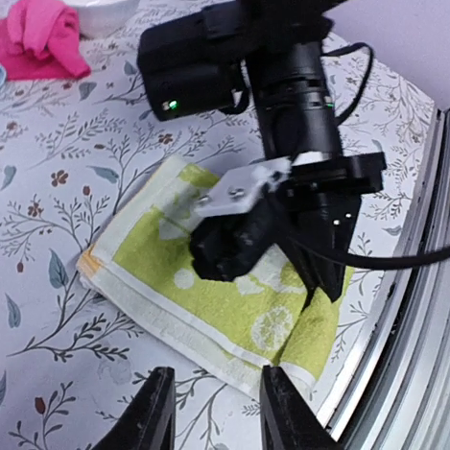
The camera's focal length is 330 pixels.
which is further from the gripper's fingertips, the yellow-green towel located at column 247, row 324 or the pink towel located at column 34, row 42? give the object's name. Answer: pink towel
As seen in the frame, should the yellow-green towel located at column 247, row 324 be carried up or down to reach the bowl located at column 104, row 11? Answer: up
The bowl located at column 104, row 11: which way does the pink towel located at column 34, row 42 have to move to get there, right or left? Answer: right
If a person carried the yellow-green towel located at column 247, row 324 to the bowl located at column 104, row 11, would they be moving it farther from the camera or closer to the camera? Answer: farther
